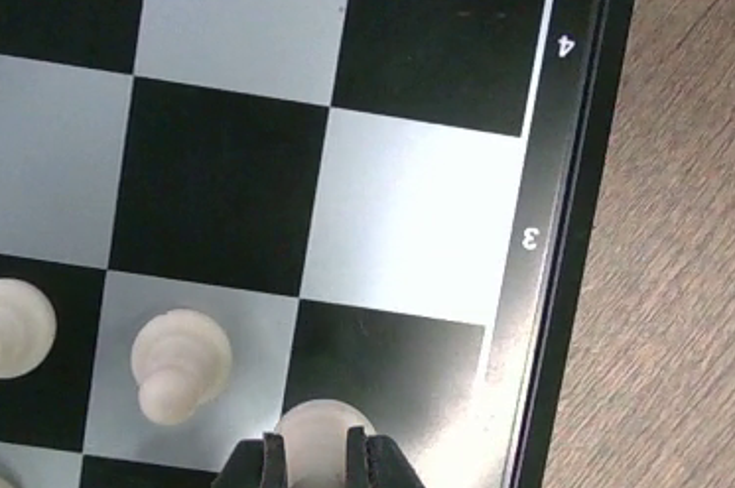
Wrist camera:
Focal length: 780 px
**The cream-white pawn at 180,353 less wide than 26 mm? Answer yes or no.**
yes

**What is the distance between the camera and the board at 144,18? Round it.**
around 12 cm

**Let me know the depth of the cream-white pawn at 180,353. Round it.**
around 12 cm

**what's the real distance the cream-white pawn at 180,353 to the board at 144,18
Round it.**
around 5 cm

